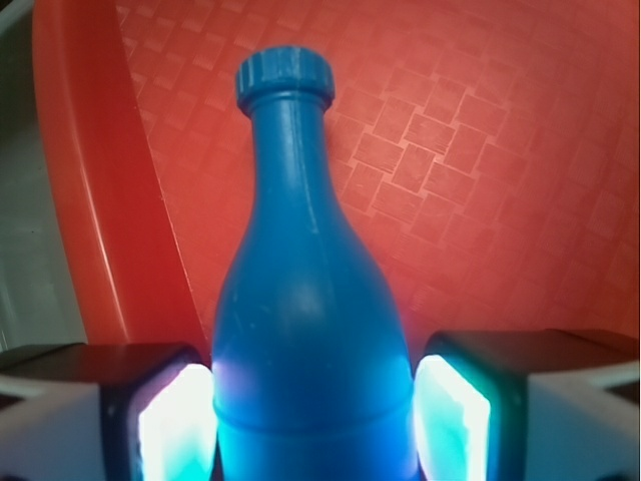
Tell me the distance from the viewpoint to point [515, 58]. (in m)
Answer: about 0.099m
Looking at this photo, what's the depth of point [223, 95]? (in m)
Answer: about 0.111m
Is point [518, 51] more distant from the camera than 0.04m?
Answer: yes
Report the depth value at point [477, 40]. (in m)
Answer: about 0.101m
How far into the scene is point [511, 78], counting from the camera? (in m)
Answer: about 0.099m
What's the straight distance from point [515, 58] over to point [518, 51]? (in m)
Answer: about 0.003m
